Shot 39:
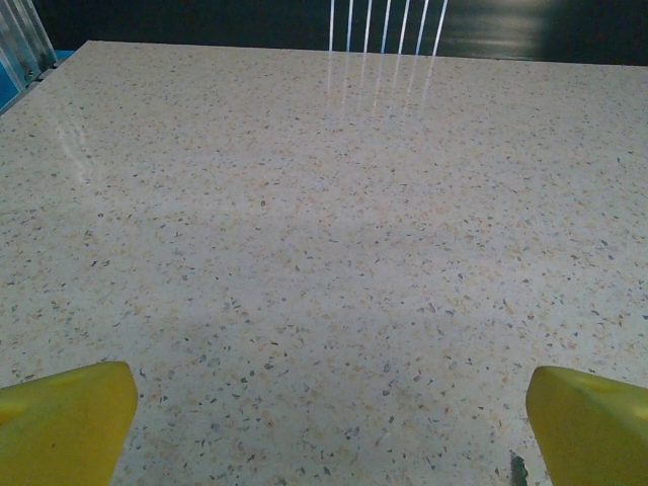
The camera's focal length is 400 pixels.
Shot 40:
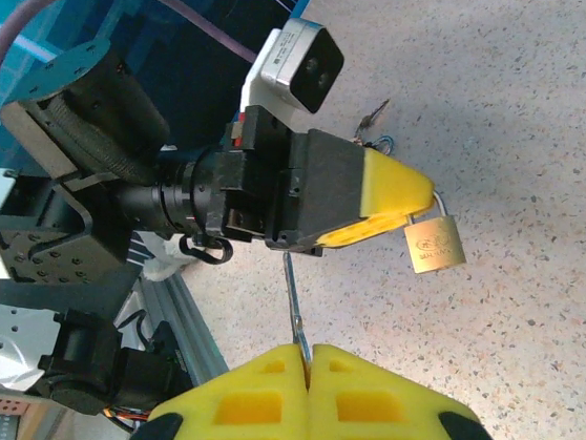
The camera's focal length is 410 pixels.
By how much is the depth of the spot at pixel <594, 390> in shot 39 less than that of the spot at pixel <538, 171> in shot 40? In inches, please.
6.7 inches.
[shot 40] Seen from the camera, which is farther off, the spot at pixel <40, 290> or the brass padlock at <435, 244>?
The spot at pixel <40, 290>.
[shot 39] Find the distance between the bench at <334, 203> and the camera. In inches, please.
10.0 inches.
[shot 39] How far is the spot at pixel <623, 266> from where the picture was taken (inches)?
8.9 inches.
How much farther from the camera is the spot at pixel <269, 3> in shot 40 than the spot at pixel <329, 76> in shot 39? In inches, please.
13.8 inches.
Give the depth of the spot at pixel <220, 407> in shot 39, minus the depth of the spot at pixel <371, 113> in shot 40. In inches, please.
-9.3 inches.
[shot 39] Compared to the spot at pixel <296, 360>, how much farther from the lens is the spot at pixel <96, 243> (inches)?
1.8 inches.
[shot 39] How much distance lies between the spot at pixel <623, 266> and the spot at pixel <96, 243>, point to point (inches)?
12.0 inches.
